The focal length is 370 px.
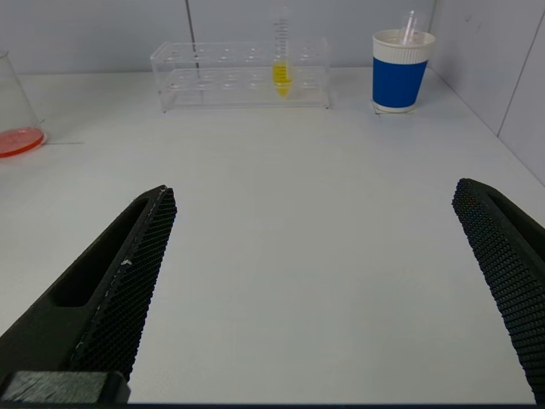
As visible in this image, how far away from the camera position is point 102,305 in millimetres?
77

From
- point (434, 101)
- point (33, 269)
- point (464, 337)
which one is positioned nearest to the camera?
point (464, 337)

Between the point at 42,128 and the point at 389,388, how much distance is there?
0.516 m

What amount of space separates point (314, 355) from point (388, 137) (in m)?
0.302

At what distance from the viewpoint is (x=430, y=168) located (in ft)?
1.273

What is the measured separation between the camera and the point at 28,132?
0.451 meters

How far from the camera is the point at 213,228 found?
0.327 meters

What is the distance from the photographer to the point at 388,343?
0.759 feet

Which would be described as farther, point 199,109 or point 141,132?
point 199,109

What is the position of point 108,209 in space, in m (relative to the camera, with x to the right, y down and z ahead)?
(-0.155, 0.005, 0.356)

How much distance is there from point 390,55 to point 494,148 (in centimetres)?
16.6

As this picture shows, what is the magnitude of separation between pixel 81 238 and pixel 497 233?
32.2cm

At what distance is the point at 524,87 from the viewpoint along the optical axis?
1.260ft

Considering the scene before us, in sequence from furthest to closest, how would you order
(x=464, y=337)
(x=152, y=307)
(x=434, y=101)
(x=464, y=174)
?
(x=434, y=101)
(x=464, y=174)
(x=152, y=307)
(x=464, y=337)

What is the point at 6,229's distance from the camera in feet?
1.112

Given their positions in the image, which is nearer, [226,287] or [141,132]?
[226,287]

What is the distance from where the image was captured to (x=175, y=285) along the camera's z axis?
279 mm

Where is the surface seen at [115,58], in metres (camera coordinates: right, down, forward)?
(-0.278, -0.259, 0.666)

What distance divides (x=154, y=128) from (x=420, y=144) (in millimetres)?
334

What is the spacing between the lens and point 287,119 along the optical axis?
0.495 m

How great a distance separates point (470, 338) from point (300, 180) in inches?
8.27

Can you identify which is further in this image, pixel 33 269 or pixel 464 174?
pixel 464 174

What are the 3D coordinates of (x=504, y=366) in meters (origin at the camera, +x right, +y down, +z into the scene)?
(0.140, 0.098, 0.215)
